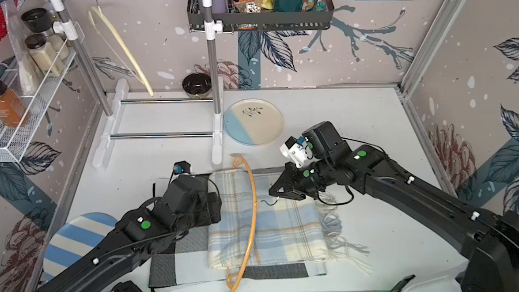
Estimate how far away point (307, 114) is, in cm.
117.9
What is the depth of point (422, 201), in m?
0.498
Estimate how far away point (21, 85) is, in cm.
71.5
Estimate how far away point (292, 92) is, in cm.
125.4
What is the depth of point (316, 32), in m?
1.133
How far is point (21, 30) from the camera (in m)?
0.772
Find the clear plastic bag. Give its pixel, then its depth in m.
(31, 82), 0.724 m
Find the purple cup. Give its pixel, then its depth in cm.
(220, 3), 83.3 cm
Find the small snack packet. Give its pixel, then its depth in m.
(248, 5), 0.859 m
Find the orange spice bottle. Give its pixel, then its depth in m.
(7, 104), 0.680 m
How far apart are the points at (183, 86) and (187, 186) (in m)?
0.637
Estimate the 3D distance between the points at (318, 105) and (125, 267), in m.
0.885
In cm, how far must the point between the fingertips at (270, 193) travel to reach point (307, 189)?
11.1
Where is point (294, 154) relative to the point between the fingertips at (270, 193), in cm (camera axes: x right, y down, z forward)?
5.8, -9.5, -0.9
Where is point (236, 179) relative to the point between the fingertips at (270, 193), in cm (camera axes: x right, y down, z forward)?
-8.1, -0.5, 14.9
